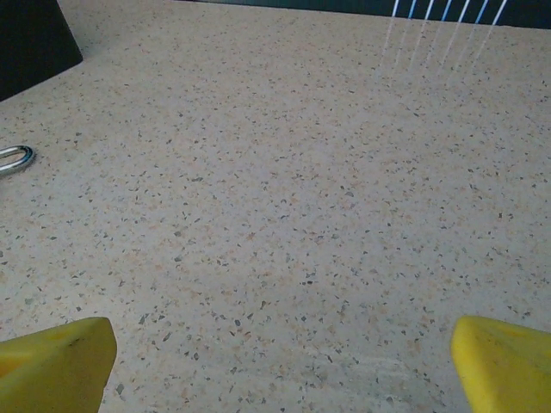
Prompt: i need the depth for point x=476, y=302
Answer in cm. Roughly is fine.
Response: 17 cm

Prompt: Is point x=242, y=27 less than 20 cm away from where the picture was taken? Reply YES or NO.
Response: NO

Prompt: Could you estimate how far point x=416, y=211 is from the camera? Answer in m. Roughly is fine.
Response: 0.21 m

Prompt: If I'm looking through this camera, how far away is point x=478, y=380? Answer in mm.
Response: 82 mm

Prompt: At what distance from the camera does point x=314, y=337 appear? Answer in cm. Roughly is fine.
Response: 16 cm

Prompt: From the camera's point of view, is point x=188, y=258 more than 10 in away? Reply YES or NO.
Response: NO

